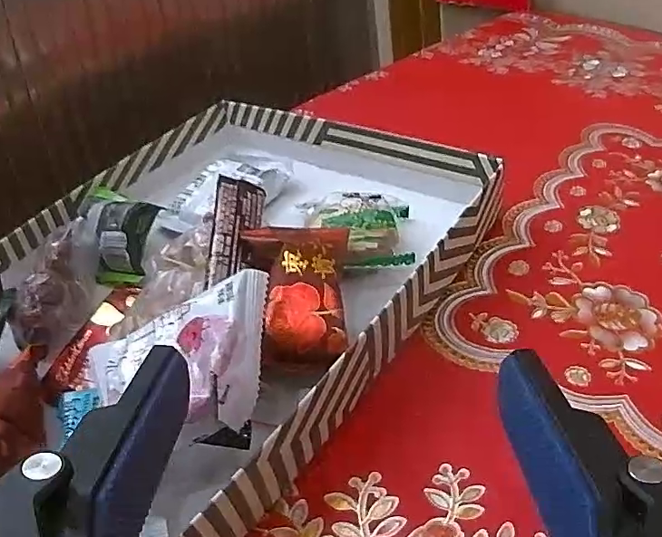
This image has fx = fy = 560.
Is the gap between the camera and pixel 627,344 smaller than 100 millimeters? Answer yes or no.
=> no
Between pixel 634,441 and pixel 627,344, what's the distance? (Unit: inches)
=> The distance is about 2.1 inches.
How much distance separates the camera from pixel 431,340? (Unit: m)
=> Estimated at 0.254 meters.
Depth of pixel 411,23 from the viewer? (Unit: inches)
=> Roughly 31.2 inches.
